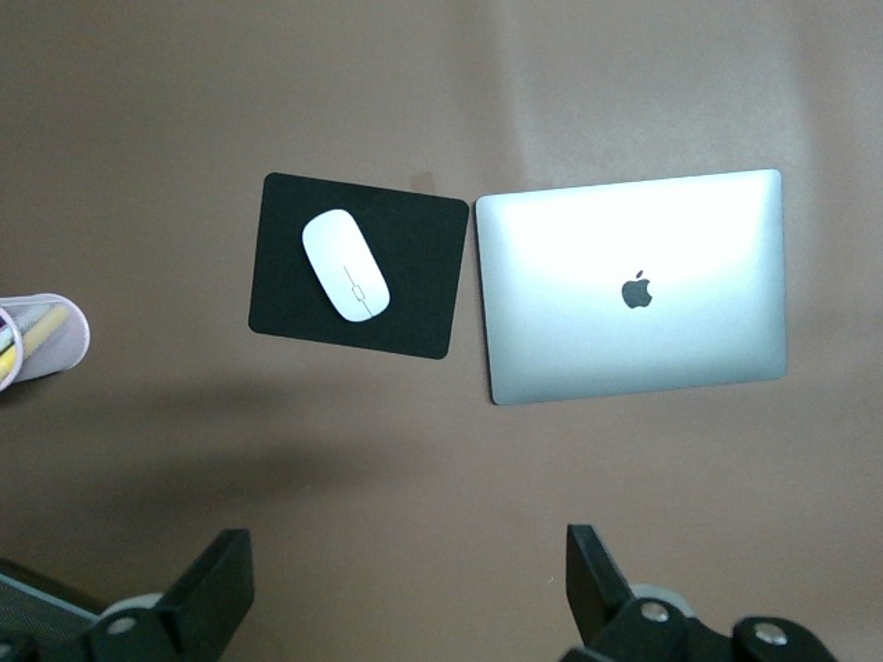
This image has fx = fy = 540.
The gripper's remaining advance to be level with the silver laptop @ 639,286 is 380 mm.
Aligning the TCP with the silver laptop @ 639,286 requires a shift to the right.
Viewed through the wrist-mounted camera, the silver laptop @ 639,286 is displaced vertically from the gripper's boresight by 80 mm up.
